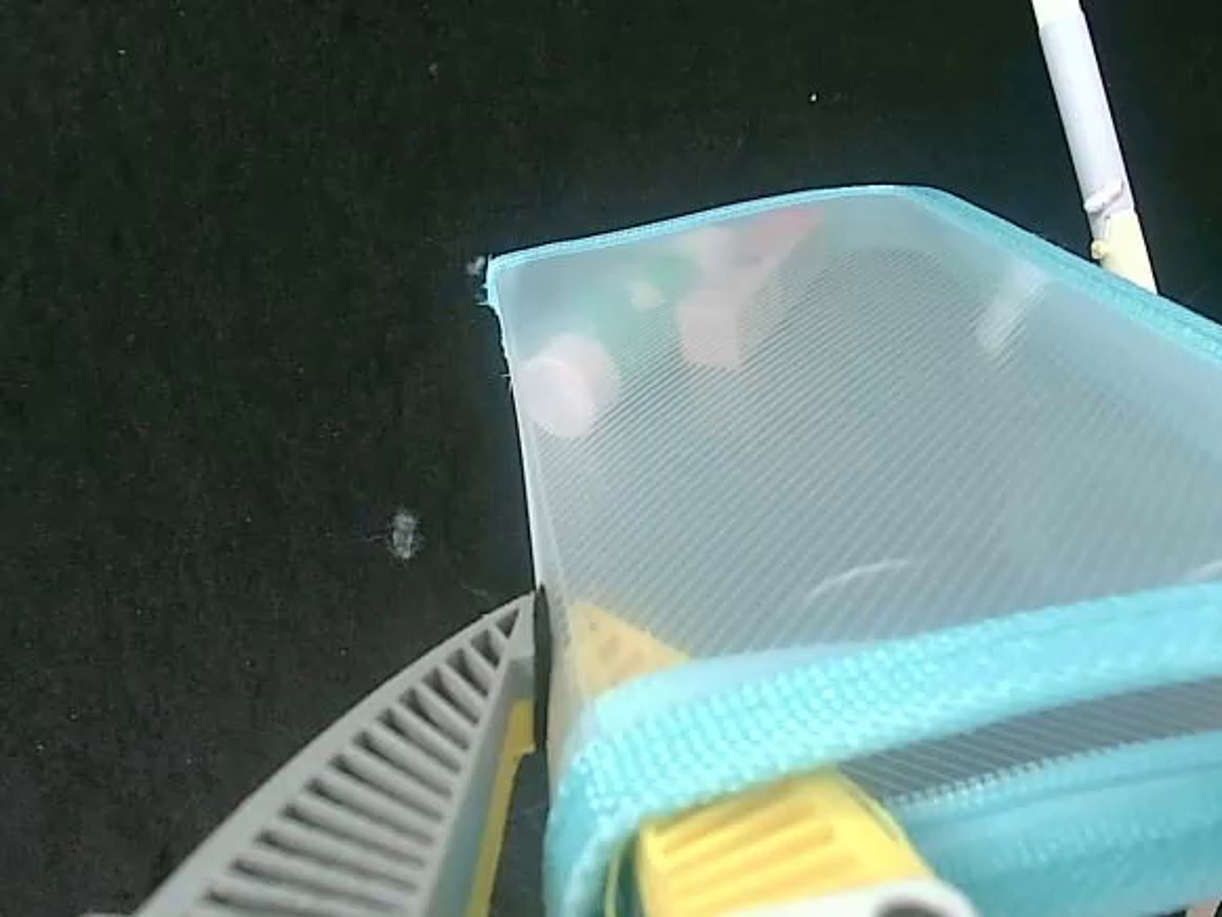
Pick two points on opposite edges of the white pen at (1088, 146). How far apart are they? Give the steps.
Real size: about 1.5 cm
Edges: (1069, 152), (1118, 139)
Apparent size = sqrt((1118 - 1069)^2 + (152 - 139)^2) = 51 px
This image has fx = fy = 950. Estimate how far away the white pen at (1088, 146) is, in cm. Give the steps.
Depth = focal length * real size / apparent size = 950 * 1.5 / 51 = 27.9 cm
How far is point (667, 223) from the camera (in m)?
0.280
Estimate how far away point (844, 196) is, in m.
0.277
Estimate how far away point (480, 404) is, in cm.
28.4
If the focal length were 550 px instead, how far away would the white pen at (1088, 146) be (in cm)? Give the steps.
Depth = focal length * real size / apparent size = 550 * 1.5 / 51 = 16.2 cm
